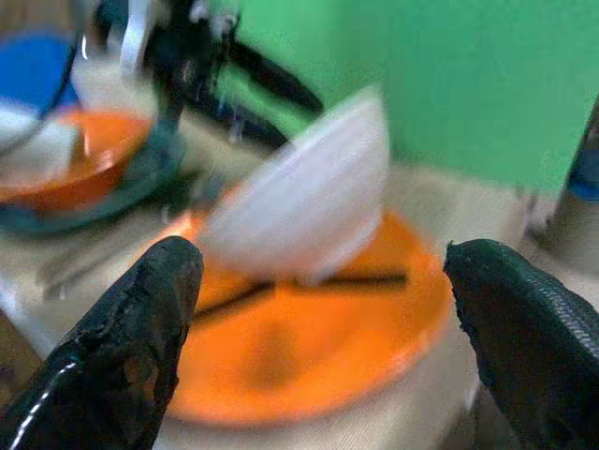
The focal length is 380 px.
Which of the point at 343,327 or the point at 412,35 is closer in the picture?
the point at 343,327

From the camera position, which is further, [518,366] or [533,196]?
[533,196]

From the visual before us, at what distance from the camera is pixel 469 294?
0.089 m

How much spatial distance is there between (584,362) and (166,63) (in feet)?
0.797

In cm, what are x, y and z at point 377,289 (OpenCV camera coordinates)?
(5.0, 4.4, 24.5)

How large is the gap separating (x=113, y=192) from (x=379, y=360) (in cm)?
28.7

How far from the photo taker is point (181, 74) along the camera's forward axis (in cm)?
23.2

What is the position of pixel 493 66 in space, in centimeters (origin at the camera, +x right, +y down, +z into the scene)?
(14.6, -11.7, 28.4)

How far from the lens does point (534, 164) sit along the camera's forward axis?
12.03 inches

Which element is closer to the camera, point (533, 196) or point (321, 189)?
point (321, 189)

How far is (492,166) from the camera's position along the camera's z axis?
32.7 centimetres

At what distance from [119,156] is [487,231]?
33.1 centimetres

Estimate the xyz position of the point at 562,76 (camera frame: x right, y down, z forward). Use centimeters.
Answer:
(18.2, -10.0, 26.2)

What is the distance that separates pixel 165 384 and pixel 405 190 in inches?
12.51

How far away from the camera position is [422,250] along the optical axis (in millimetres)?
267

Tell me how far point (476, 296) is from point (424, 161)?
30.0 cm

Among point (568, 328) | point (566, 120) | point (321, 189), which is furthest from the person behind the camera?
point (566, 120)

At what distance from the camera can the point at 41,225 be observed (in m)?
0.320

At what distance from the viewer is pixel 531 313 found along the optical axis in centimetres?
6.8

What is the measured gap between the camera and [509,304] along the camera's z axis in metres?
0.074

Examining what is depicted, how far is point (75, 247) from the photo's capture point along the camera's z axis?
1.080 ft

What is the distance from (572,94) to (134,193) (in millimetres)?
358

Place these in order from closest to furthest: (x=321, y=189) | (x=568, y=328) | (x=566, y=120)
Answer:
(x=568, y=328) < (x=321, y=189) < (x=566, y=120)
